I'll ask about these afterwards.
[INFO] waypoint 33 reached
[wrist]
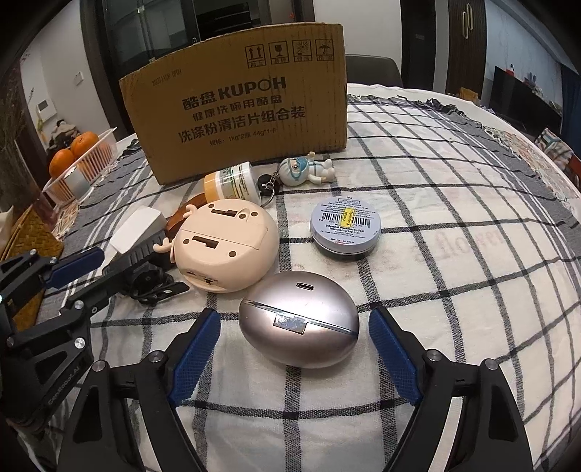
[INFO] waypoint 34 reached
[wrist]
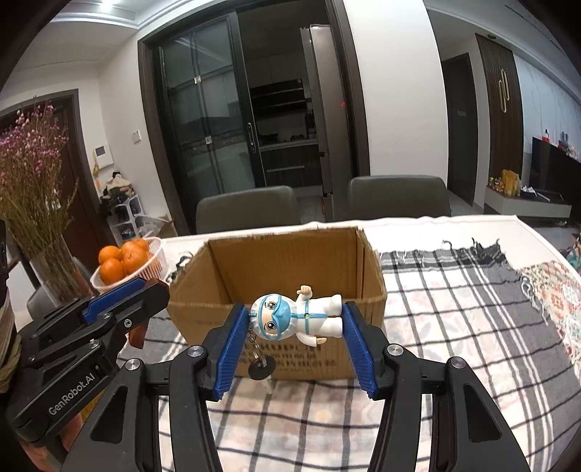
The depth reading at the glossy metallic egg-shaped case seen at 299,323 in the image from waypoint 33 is 9.8cm.
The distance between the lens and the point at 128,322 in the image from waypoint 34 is 9.6cm.
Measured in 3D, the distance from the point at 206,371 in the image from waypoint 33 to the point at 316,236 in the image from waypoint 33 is 11.0cm.
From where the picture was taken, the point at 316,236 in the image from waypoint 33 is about 14.8cm away.
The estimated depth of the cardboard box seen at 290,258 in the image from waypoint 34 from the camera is 33.2cm.
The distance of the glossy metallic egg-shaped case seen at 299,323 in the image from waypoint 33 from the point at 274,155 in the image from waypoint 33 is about 19.4cm.
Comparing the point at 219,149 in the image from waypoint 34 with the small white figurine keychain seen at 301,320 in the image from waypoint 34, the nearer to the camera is the small white figurine keychain seen at 301,320 in the image from waypoint 34.
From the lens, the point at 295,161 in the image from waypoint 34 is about 318.6cm away.
